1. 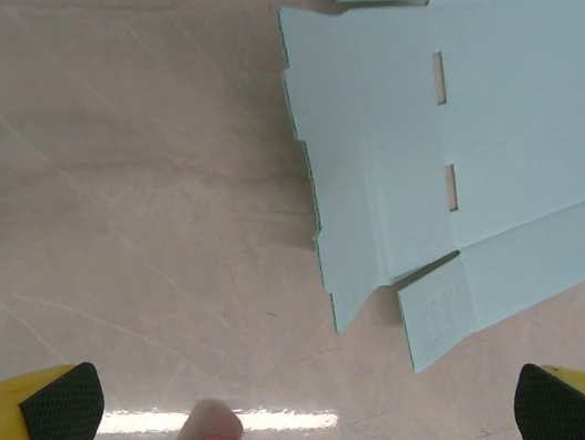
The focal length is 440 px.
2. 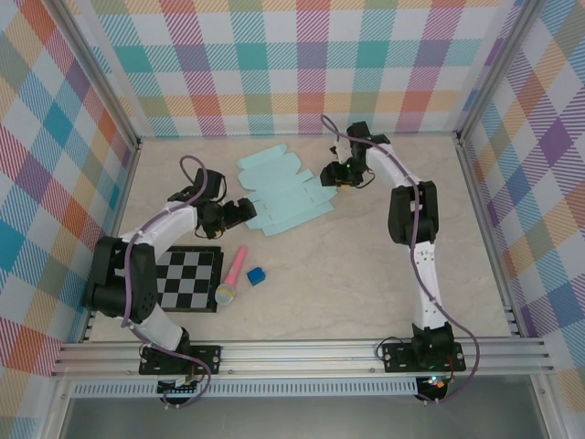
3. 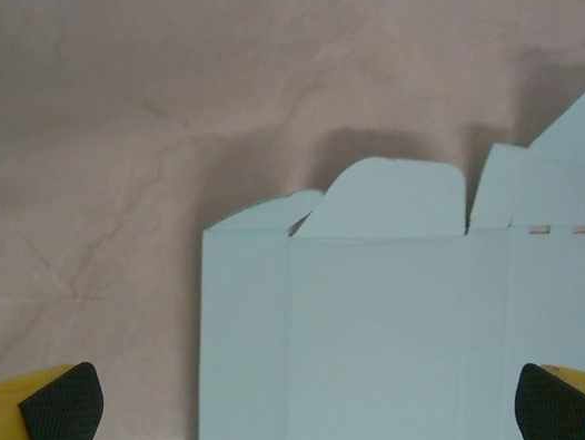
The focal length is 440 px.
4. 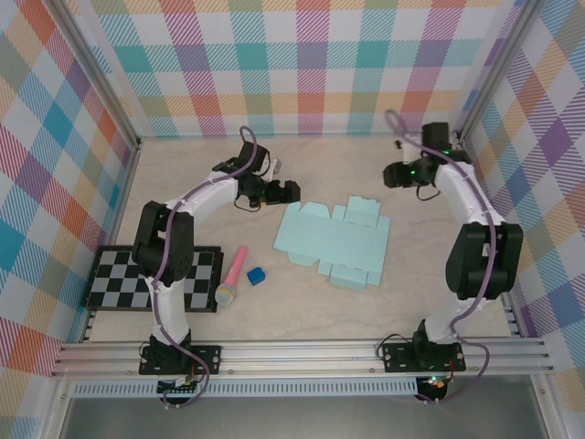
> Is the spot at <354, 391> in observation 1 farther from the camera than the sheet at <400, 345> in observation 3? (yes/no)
No.
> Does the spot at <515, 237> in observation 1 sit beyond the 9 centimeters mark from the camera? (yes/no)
Yes.
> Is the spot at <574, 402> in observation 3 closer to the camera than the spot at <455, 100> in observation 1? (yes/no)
Yes.
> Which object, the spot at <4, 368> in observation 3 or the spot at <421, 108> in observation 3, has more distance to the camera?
The spot at <421, 108> in observation 3.
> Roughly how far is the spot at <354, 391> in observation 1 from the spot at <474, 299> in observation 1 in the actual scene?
7.1 centimeters.
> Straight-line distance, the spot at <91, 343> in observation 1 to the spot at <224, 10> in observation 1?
11.4 centimeters.
